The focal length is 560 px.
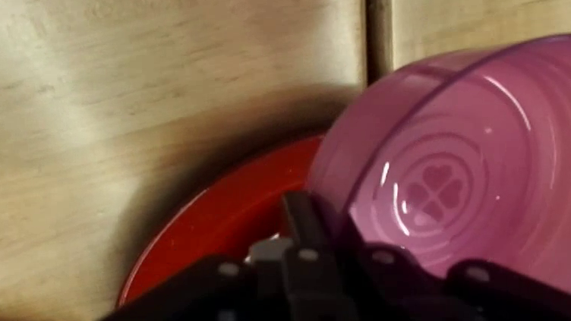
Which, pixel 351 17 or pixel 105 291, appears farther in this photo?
pixel 105 291

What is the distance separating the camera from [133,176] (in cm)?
27.1

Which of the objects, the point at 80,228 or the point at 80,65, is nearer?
the point at 80,65

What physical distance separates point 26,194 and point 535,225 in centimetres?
21.9

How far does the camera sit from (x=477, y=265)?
12.7 centimetres

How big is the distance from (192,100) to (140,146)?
34 millimetres

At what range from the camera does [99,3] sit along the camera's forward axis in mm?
224

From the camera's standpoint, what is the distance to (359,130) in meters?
0.17

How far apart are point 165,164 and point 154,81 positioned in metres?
0.04

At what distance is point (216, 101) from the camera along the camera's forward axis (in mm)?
266

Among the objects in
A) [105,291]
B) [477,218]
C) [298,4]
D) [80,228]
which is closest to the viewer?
[477,218]

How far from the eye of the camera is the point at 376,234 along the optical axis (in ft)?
0.65

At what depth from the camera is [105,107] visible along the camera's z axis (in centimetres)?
24.8

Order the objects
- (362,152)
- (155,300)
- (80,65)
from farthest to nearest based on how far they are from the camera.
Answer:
(80,65)
(362,152)
(155,300)

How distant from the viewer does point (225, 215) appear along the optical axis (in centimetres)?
28.1

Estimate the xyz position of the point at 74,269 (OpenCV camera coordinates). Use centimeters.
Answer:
(-11.4, 5.9, 28.8)

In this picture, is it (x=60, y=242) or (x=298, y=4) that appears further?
(x=60, y=242)

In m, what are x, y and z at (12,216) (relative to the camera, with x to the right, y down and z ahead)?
(-0.134, 0.028, 0.260)

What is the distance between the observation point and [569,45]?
6.62 inches

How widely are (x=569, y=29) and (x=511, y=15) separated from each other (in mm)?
39

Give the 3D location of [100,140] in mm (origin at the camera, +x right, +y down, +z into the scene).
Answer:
(-88, -9, 256)

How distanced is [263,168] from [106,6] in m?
0.10
